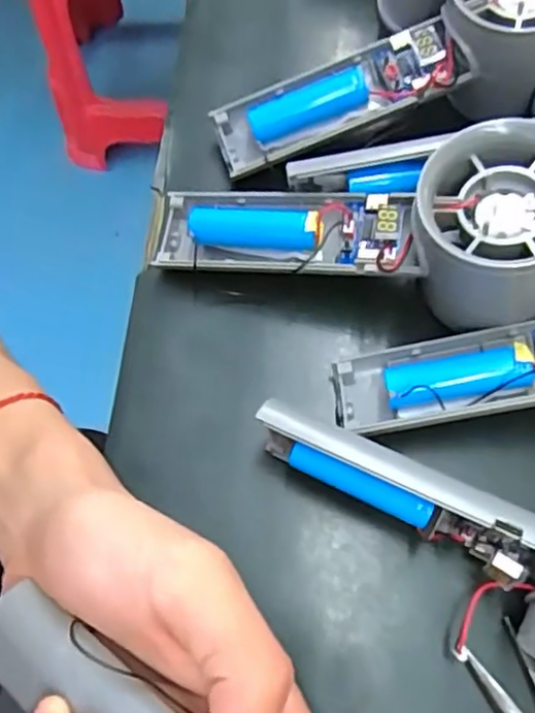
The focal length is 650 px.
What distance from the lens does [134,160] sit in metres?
1.18

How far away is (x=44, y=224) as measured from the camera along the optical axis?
4.145 ft

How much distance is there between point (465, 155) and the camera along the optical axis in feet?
0.76

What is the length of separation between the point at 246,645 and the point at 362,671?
0.08 metres

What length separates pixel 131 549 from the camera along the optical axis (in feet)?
0.54

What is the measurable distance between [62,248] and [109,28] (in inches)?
17.44

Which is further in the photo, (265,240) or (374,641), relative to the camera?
(265,240)

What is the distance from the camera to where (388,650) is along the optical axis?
214mm

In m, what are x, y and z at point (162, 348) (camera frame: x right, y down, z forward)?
(-0.041, -0.002, 0.261)

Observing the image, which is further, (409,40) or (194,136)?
(194,136)

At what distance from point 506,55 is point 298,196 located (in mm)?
95

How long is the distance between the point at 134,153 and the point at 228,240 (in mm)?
981

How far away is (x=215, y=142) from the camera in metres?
0.31

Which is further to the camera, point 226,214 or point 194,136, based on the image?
point 194,136

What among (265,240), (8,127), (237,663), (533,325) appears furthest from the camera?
(8,127)

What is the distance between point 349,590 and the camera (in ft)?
0.72

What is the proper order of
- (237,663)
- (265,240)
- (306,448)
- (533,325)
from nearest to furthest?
(237,663) → (306,448) → (533,325) → (265,240)

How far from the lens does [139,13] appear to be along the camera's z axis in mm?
1349

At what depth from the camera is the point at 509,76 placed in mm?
264

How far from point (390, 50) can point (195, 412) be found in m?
0.17

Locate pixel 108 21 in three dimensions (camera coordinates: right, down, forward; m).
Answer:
(-0.315, -0.664, 1.396)

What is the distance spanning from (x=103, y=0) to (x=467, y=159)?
1.34 metres

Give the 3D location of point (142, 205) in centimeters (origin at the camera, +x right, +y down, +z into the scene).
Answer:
(-20.9, -25.0, 115.0)
